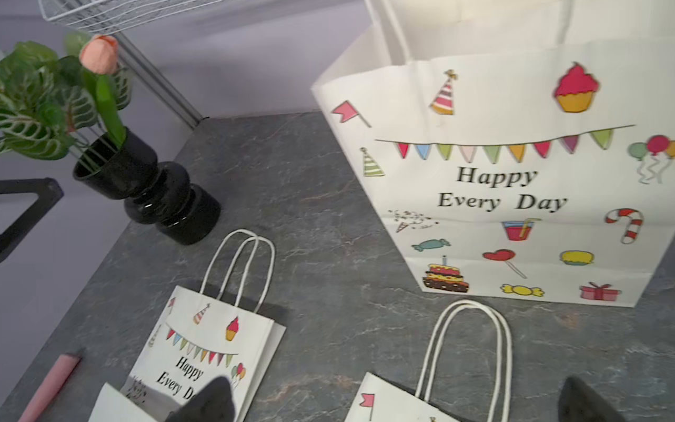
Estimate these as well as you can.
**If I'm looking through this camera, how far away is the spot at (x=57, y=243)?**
The depth is 72 centimetres.

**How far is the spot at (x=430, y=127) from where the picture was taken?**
Somewhere near 21 centimetres.

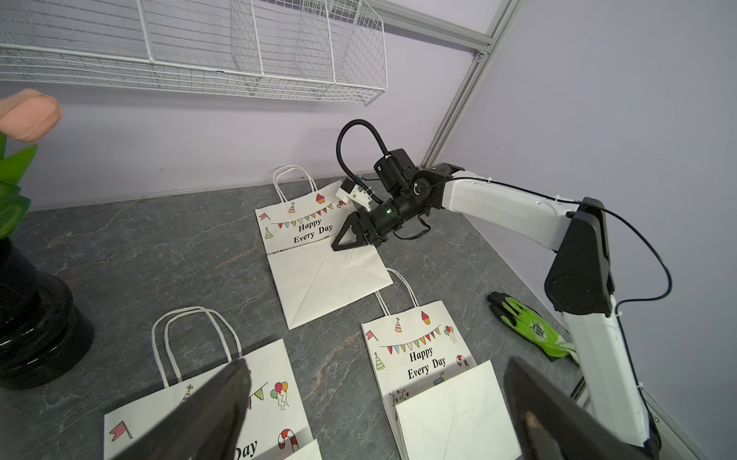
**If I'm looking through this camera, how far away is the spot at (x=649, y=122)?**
The depth is 51 centimetres.

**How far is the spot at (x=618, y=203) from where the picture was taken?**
Somewhere near 56 centimetres.

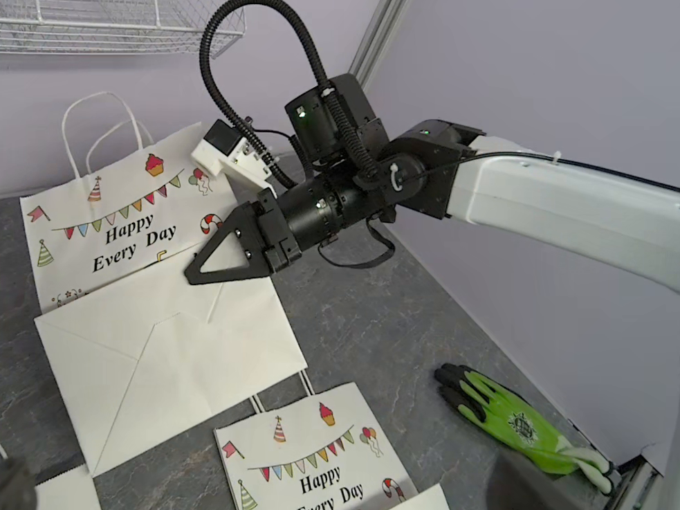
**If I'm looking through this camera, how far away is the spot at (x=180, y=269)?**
The depth is 40 centimetres.

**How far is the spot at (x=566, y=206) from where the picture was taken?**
Somewhere near 35 centimetres.

